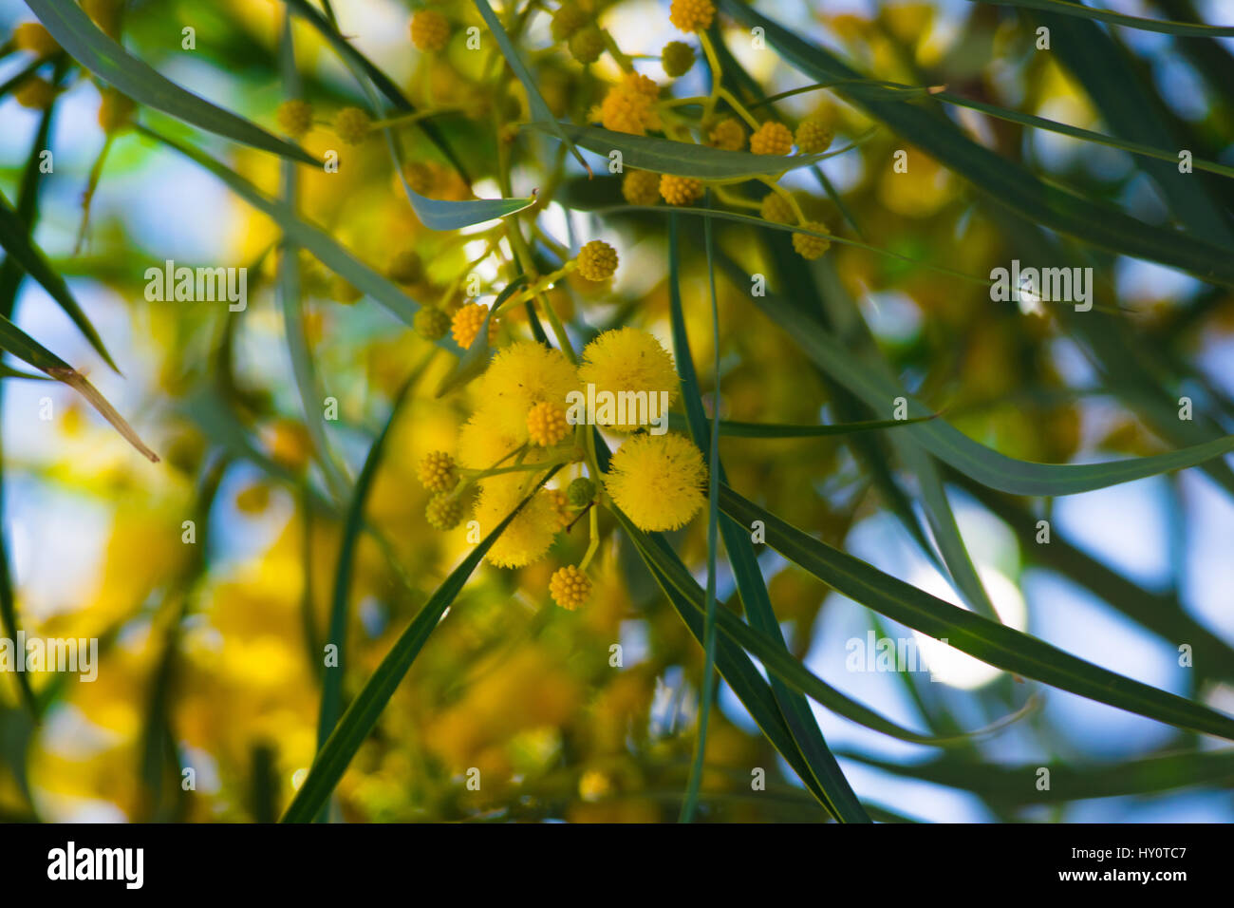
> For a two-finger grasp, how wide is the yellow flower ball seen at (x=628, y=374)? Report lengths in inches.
The breadth of the yellow flower ball seen at (x=628, y=374) is about 0.4 inches.
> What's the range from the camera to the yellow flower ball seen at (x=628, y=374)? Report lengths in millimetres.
The distance between the lens and the yellow flower ball seen at (x=628, y=374) is 99 millimetres.
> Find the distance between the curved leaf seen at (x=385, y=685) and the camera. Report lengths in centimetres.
The range from the camera to the curved leaf seen at (x=385, y=685) is 10.4 centimetres.
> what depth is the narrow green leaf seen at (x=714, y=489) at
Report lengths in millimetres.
The depth of the narrow green leaf seen at (x=714, y=489) is 94 millimetres.
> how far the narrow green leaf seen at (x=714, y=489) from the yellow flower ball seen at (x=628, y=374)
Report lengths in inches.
The yellow flower ball seen at (x=628, y=374) lies at a distance from the narrow green leaf seen at (x=714, y=489) of about 0.6 inches.
